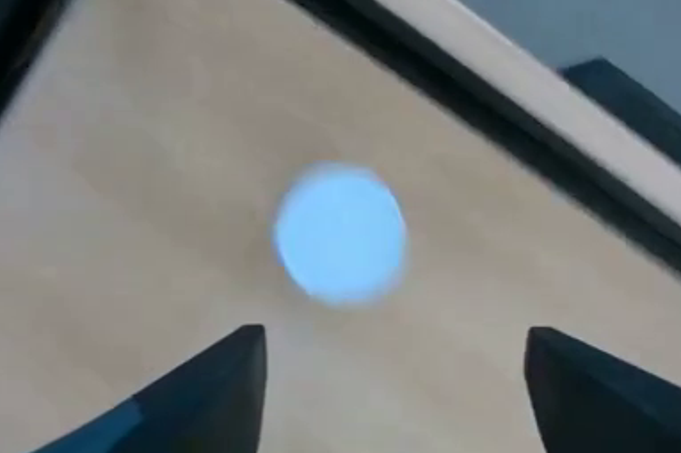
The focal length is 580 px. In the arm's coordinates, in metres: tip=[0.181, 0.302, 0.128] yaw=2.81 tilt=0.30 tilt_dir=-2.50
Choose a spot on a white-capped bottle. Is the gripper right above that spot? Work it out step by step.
White-capped bottle: at (340, 235)
Going straight down, the gripper lands at: (338, 286)
Gap right in the image ≈ -0.009 m
Gap up in the image ≈ 0.021 m
Image right, in the arm's axes = (cos(yaw), sin(yaw)) = (cos(2.81), sin(2.81)) = (-0.946, 0.326)
Image up, in the arm's axes = (-sin(yaw), cos(yaw)) = (-0.326, -0.946)
Move = gap right × image right + gap up × image up = -0.009 × (-0.946, 0.326) + 0.021 × (-0.326, -0.946) = (0.002, -0.023) m
New position = tip + move = (0.181, 0.302) + (0.002, -0.023) = (0.183, 0.279) m
Length of the move = √(0.002² + (-0.023)²) = 0.023 m
Lined up (within 0.02 m)? 0.023 ≥ 0.02, so no
